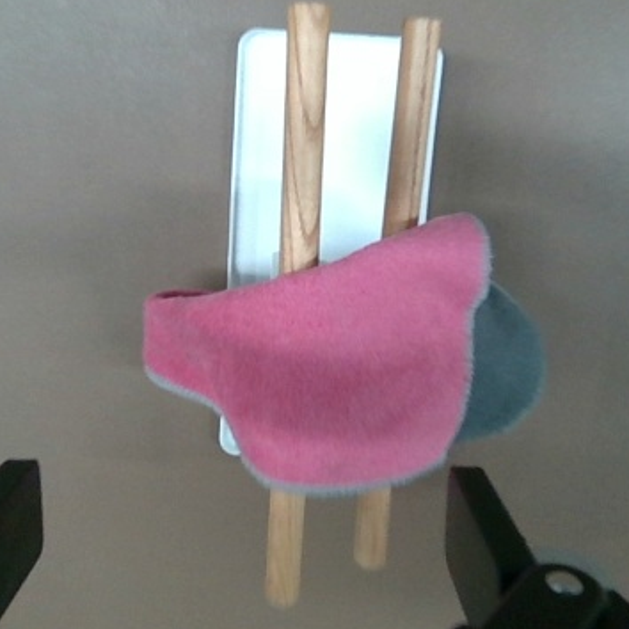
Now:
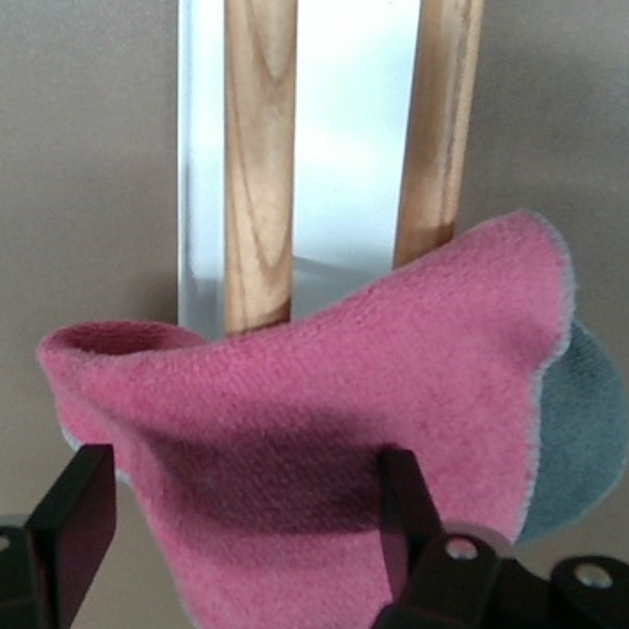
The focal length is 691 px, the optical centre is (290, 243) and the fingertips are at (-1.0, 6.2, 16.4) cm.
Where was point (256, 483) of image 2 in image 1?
[296, 365]
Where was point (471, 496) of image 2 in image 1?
[428, 385]
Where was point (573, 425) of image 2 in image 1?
[498, 354]
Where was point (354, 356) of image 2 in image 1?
[356, 285]
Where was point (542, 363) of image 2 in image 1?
[472, 304]
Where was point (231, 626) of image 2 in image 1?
[278, 462]
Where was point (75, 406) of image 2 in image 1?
[164, 344]
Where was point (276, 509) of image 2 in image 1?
[308, 380]
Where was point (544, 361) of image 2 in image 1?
[473, 303]
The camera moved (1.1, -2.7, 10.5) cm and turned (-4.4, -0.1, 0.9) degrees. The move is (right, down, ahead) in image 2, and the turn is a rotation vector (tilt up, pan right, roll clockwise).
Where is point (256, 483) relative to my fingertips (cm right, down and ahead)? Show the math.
Same point in image 1: (296, 365)
Lens distortion: small
With the camera's turn undone = (296, 365) rotated by (4.4, 0.1, -0.9) degrees = (299, 311)
Parallax in y = 311 - 483 = -172 px
Pixels from centre = 311 - 243 = 68 px
Depth = (focal length · move down - pixels from centre · move ahead) / parallax = (691 · (-2.7) - 68 · 10.5) / (-172) = (-1865.7 - 714) / (-172) = -2579.7 / (-172) = 15.0 cm
Right of the camera = (x - centre x) · depth / focal length = (256 - 290) · 15.0 / 691 = -0.7 cm
Down from the camera = (y - centre y) · depth / focal length = (483 - 243) · 15.0 / 691 = 5.2 cm
From the fingertips = (right, down, depth) - fingertips = (-0.7, 5.2, 15.0) - (-1.0, 6.2, 16.4) = (0.3, -1.0, -1.4) cm
If I closed now, would that point be between the fingertips? maybe
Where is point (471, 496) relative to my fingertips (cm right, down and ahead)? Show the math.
Same point in image 1: (428, 385)
Lens distortion: small
With the camera's turn undone = (428, 385) rotated by (4.4, 0.1, -0.9) degrees = (429, 328)
Parallax in y = 328 - 496 = -168 px
Pixels from centre = 328 - 243 = 85 px
Depth = (focal length · move down - pixels from centre · move ahead) / parallax = (691 · (-2.7) - 85 · 10.5) / (-168) = (-1865.7 - 892.5) / (-168) = -2758.2 / (-168) = 16.4 cm
Right of the camera = (x - centre x) · depth / focal length = (471 - 290) · 16.4 / 691 = 4.3 cm
Down from the camera = (y - centre y) · depth / focal length = (496 - 243) · 16.4 / 691 = 6.0 cm
From the fingertips = (right, down, depth) - fingertips = (4.3, 6.0, 16.4) - (-1.0, 6.2, 16.4) = (5.3, -0.2, 0.0) cm
If I closed now, would that point be between the fingertips? no
